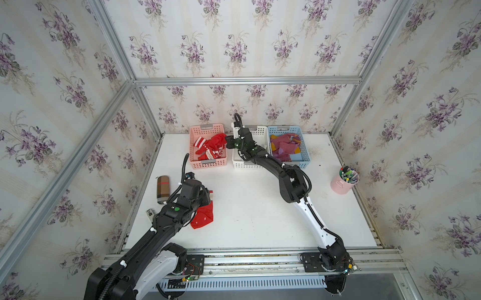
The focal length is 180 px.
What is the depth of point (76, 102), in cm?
64.6
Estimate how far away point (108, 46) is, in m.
0.789
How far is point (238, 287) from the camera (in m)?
0.696
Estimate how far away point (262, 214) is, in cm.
88.5
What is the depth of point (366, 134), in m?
0.978
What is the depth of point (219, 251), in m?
0.794
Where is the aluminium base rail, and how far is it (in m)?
(238, 261), 0.758 m
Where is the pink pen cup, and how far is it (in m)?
(342, 183), 0.880 m
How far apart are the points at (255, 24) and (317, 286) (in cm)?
110.4
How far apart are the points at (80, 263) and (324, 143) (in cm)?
129.8
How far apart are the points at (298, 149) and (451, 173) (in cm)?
62.2
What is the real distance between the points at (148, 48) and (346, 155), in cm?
122.9
